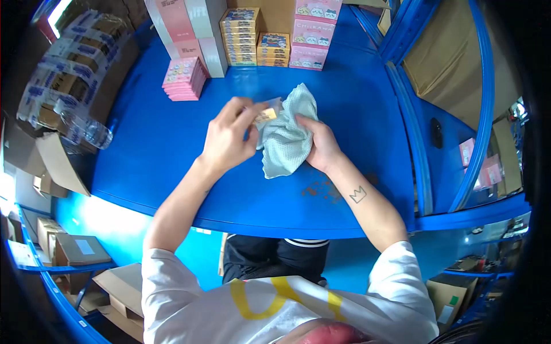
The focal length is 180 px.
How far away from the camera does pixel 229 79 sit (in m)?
0.428

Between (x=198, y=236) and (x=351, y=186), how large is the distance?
1.253 m

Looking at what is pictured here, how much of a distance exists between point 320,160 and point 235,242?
34.7 centimetres

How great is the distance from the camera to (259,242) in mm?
484

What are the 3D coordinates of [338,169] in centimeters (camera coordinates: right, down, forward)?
(13.1, 1.4, 30.2)

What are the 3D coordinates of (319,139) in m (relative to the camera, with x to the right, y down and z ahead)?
(0.093, -0.038, 0.297)

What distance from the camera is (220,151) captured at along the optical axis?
10.20 inches

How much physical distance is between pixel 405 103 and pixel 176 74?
0.652 metres

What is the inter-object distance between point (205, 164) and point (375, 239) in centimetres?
34.4

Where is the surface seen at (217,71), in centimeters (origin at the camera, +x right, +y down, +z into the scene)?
(-12.4, -22.9, 39.3)

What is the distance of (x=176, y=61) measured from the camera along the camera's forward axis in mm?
330

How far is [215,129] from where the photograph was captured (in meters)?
0.254

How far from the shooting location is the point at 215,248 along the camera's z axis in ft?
3.533

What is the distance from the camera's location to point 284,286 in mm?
322

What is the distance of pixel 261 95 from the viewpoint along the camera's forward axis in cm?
42.6

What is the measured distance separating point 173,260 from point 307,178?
301 mm

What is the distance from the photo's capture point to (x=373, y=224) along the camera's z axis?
27.0 cm
